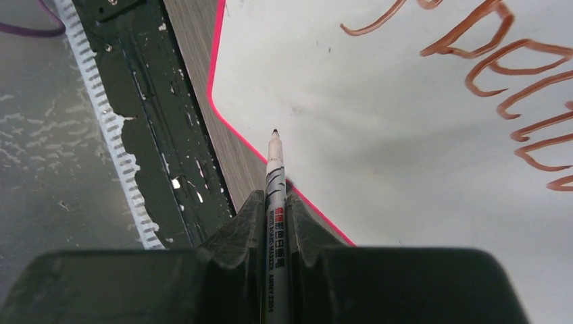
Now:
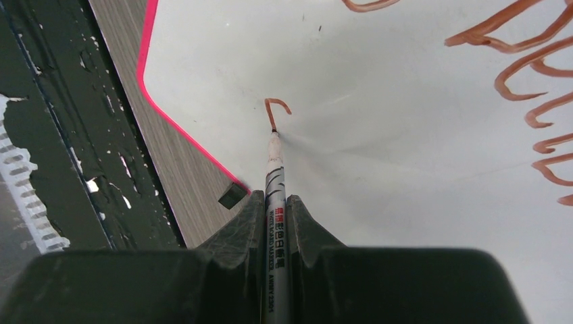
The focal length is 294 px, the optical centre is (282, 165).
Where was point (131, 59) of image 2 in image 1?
[205, 83]
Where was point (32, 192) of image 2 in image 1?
[136, 187]
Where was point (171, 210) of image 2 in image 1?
[232, 205]
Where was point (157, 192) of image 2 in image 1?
[222, 190]
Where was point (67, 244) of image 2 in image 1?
[157, 229]
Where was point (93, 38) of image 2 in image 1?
[180, 71]
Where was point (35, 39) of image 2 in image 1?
[143, 75]
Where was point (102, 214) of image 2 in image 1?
[181, 206]
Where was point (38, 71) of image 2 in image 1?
[144, 98]
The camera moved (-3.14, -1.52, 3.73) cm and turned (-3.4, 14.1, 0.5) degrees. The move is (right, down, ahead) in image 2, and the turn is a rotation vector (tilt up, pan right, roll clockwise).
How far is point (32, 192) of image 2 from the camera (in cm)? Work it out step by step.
Same point in image 1: (136, 187)
Lens distortion: small
Without the rotation = (136, 187) rotated by (3.4, -14.1, -0.5) degrees = (32, 174)
Disparity in y = 174 - 192 = -18 px
Pixels from centre = 174 - 165 = 9 px
Depth = (focal length × move down - pixels from centre × move ahead) / disparity = (294 × (-1.52) - 9 × 3.73) / (-18) = (-446.88 - 33.57) / (-18) = -480.45 / (-18) = 26.7 cm
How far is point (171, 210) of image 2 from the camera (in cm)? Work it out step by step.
Same point in image 1: (232, 205)
Lens distortion: small
Without the rotation = (232, 205) rotated by (3.4, -14.1, -0.5) degrees = (154, 190)
Disparity in y = 190 - 210 = -20 px
Pixels from centre = 190 - 165 = 25 px
Depth = (focal length × move down - pixels from centre × move ahead) / disparity = (294 × (-1.52) - 25 × 3.73) / (-20) = (-446.88 - 93.25) / (-20) = -540.13 / (-20) = 27.0 cm
